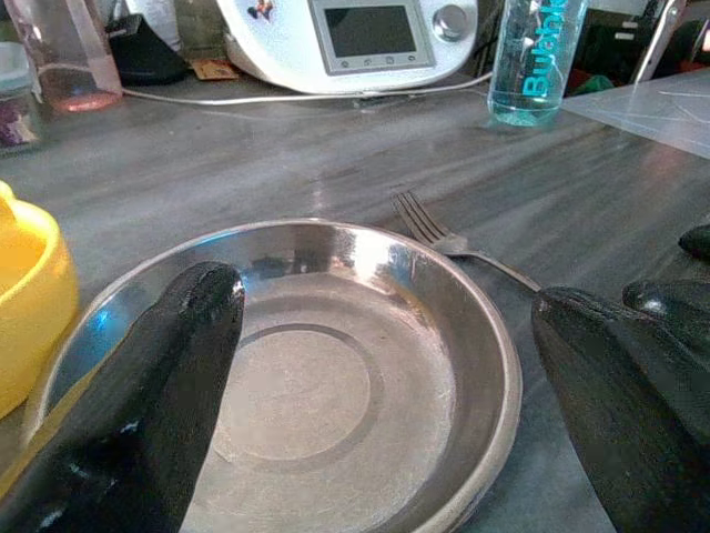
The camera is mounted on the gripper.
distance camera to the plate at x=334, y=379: 18.7 cm.
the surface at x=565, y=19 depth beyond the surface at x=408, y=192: 5.7 cm.
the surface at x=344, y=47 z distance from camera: 46.1 cm.
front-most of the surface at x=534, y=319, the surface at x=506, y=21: The surface at x=534, y=319.
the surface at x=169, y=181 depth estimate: 33.3 cm.
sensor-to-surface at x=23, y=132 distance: 36.4 cm.
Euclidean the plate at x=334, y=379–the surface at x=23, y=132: 35.5 cm.
